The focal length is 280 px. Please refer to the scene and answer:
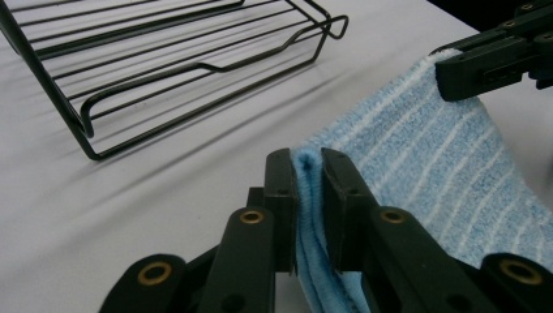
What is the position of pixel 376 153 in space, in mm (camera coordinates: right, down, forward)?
(46, -2, 130)

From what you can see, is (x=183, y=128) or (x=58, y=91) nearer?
(x=58, y=91)

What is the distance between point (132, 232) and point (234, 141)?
3.23 inches

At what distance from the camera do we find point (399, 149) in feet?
0.45

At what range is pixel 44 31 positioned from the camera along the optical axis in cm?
21.5

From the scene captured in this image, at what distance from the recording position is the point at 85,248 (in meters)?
0.14

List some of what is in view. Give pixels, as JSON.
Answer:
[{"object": "black wire rack", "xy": [162, 59]}]

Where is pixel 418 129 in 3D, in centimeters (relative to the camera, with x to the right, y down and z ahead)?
(7.3, -1.4, 14.6)

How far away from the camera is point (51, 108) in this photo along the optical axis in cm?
17.7

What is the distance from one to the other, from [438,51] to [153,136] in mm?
178

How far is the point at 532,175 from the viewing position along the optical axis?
9.27 inches

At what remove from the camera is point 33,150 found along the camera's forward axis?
159 millimetres

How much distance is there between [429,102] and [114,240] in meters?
0.18

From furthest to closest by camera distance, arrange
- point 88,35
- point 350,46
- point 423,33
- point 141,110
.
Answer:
point 423,33 > point 350,46 > point 88,35 > point 141,110

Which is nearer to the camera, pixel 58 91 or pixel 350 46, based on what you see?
pixel 58 91

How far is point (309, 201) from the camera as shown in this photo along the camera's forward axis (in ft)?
0.31

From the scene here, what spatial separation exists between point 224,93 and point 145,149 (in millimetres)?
74

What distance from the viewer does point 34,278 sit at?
0.410 feet
